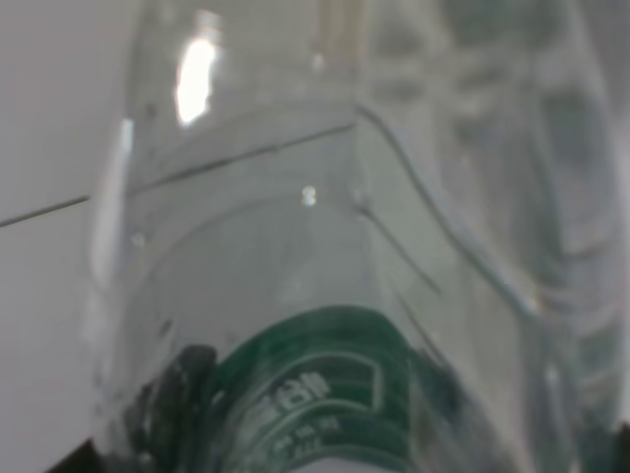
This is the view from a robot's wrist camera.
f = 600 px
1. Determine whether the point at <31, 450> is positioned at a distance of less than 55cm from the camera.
Yes.
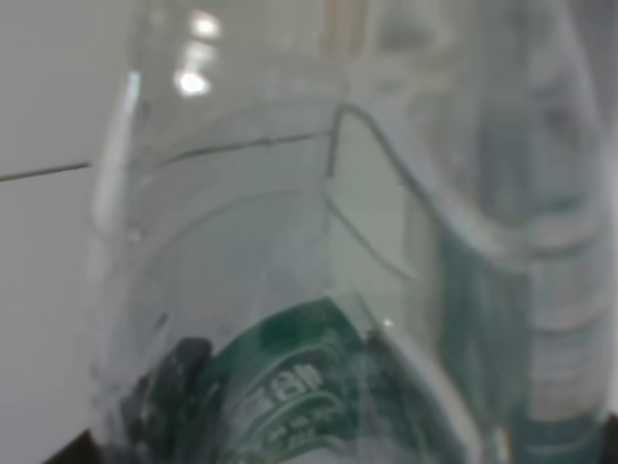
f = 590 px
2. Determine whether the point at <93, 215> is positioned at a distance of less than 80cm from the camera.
Yes.
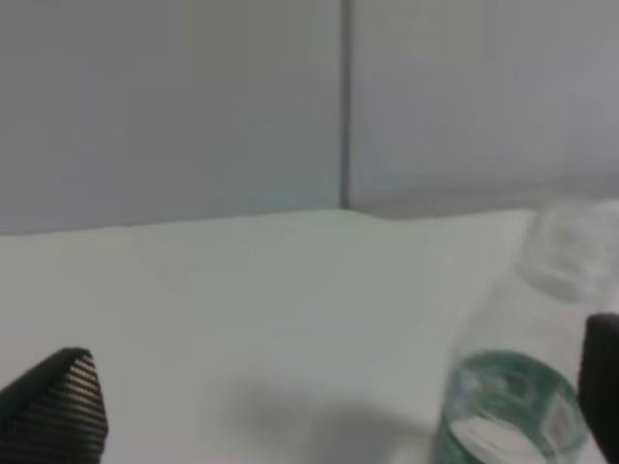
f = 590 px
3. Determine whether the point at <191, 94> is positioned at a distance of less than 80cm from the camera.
Yes.
